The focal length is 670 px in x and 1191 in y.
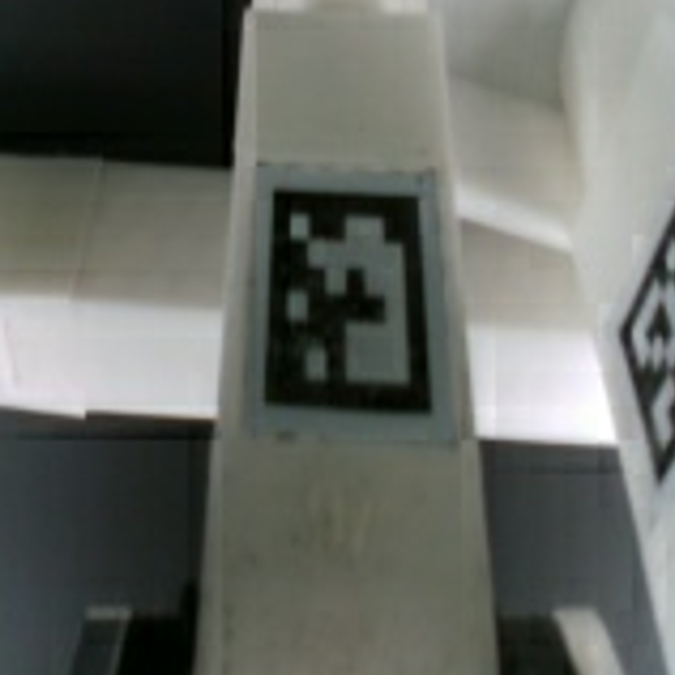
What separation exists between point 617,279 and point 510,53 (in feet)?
0.136

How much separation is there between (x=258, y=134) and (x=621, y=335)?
0.275 ft

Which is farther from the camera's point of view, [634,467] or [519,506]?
[519,506]

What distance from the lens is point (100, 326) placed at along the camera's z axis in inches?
5.80

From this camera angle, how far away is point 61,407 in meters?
0.156

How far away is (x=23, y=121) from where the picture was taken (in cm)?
16.5

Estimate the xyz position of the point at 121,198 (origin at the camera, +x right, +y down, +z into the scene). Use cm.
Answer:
(-5.1, -1.9, 15.7)

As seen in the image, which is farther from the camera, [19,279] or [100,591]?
[100,591]

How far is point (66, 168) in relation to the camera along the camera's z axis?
0.162m

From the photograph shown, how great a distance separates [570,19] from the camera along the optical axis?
0.159 meters

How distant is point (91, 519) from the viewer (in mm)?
224

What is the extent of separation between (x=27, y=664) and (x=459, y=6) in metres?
0.211

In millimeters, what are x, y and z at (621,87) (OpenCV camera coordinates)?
(59, -29, 143)

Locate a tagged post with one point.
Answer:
(348, 296)

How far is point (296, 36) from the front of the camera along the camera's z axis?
3.59 inches

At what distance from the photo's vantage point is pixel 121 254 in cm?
15.0
